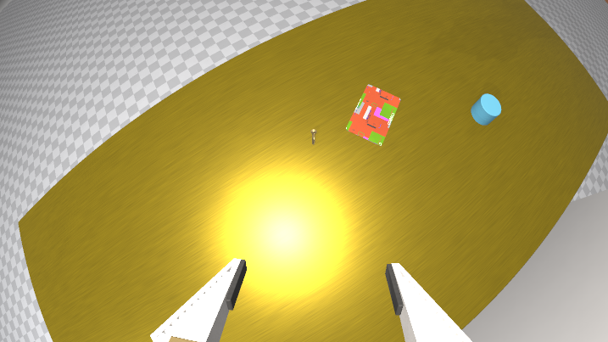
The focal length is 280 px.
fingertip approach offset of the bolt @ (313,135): 26.5 cm
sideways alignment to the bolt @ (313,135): 1.1 cm left
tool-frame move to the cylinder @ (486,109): 24.3 cm right, 4.4 cm up and 27.7 cm forward
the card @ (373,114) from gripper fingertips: 30.4 cm
